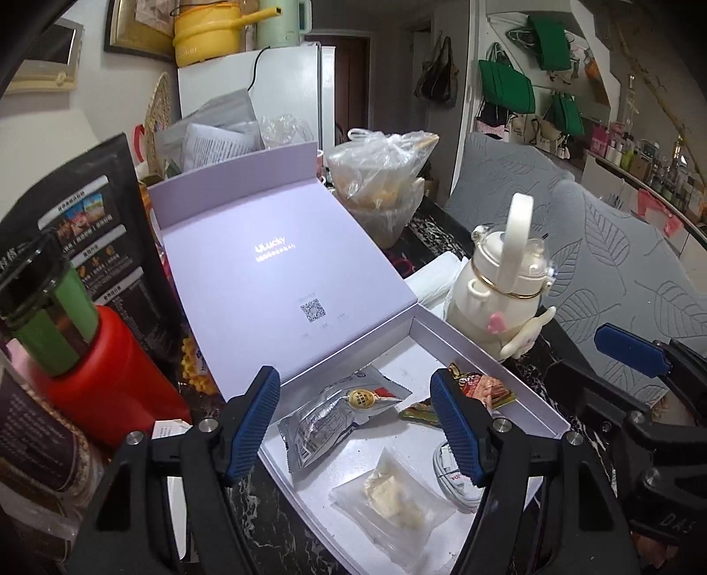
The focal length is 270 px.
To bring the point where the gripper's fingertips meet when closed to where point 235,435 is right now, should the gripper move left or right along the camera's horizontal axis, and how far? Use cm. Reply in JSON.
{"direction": "left", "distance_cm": 3.5}

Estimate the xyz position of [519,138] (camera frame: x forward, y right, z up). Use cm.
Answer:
(151.6, 128.4, 123.5)

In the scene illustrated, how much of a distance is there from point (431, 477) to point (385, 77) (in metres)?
3.62

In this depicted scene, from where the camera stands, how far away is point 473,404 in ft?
0.28

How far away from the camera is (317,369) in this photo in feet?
0.78

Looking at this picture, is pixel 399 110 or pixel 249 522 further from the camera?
pixel 399 110

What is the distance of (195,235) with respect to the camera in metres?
0.26

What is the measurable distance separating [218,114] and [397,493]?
0.57 meters

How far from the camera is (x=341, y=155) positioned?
35.0cm

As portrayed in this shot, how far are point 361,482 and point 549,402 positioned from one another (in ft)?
0.80

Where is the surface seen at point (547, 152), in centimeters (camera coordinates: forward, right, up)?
(158.6, 164.0, 123.3)

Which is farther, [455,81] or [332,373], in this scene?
[455,81]

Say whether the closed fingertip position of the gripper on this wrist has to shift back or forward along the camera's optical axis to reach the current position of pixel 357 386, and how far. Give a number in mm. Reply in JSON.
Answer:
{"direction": "forward", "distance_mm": 97}

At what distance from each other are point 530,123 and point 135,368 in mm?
2543

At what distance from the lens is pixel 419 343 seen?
12.58 inches

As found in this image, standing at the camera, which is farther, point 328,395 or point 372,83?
point 372,83

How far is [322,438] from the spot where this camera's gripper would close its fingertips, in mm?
108

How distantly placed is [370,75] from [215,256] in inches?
149.32

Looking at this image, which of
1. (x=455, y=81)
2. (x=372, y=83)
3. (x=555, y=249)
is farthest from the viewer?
(x=372, y=83)

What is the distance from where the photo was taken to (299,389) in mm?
236

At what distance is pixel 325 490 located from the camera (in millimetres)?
195

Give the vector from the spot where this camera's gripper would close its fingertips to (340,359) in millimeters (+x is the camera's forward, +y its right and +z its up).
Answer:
(124, -11, -23)

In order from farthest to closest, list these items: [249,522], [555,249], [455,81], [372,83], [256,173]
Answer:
[372,83], [455,81], [555,249], [256,173], [249,522]

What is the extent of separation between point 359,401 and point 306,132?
0.61 metres

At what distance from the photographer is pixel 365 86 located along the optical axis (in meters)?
2.82

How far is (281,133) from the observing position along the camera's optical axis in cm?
50.9

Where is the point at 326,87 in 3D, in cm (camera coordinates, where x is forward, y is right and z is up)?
(68.0, -8.2, 68.3)
